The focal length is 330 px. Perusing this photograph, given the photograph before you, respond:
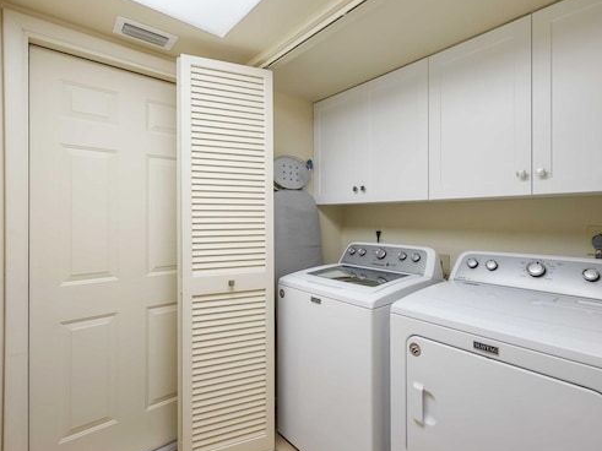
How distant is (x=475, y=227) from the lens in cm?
189

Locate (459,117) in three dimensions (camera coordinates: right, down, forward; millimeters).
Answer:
(785, -538, 1589)

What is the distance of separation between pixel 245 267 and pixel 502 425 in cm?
125

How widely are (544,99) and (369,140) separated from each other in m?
0.91

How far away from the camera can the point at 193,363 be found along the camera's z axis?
5.45 feet

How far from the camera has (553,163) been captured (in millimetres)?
1308

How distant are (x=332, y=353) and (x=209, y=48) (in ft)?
5.49

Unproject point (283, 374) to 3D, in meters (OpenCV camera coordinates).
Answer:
(-0.10, 0.86, 1.93)

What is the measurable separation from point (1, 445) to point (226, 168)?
5.00 feet

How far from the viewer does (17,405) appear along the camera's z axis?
147 cm

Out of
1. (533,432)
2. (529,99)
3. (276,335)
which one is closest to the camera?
(533,432)

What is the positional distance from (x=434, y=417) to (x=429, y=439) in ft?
0.31

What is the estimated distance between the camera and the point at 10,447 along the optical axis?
1.45 m

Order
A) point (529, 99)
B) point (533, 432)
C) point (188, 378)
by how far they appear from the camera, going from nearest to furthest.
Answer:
1. point (533, 432)
2. point (529, 99)
3. point (188, 378)

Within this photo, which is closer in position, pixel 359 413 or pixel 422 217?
pixel 359 413

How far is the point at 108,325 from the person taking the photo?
171cm

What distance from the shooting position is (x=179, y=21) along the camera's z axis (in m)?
1.46

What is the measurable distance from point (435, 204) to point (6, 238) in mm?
2205

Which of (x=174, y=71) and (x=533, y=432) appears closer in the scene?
(x=533, y=432)

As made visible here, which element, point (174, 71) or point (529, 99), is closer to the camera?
point (529, 99)

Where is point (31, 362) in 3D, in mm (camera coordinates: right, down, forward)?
(-1209, 612, 1520)

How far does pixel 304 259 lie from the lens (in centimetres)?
231

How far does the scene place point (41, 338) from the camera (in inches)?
60.6
